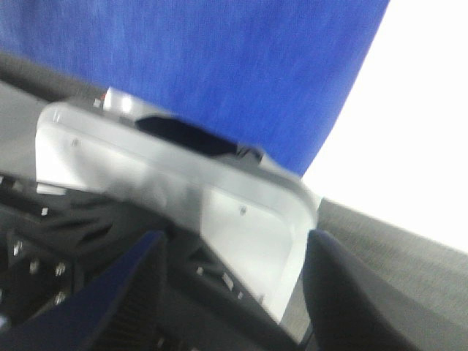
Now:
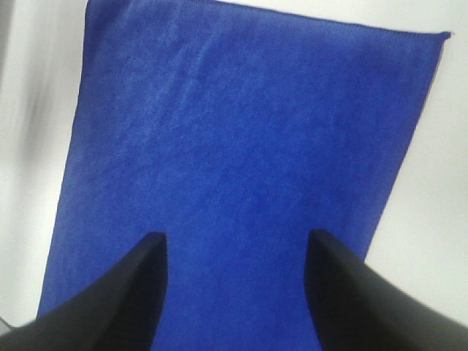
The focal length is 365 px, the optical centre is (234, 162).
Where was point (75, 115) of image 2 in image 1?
out of view
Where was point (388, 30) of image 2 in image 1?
out of view
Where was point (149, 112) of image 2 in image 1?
out of view
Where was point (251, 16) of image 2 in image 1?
out of view
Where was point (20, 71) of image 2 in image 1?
out of view
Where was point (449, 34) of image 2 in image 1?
out of view
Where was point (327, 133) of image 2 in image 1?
out of view
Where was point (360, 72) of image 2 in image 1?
out of view
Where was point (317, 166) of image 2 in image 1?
out of view
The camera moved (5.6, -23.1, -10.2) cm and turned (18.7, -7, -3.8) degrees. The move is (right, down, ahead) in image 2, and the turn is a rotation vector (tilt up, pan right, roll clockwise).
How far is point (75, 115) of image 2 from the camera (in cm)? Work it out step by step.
Match in image 1: out of view, so can't triangulate
Depth by eye ≈ 41.4 cm
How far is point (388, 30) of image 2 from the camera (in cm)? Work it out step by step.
Match in image 1: out of view, so can't triangulate
Depth by eye ≈ 26.6 cm
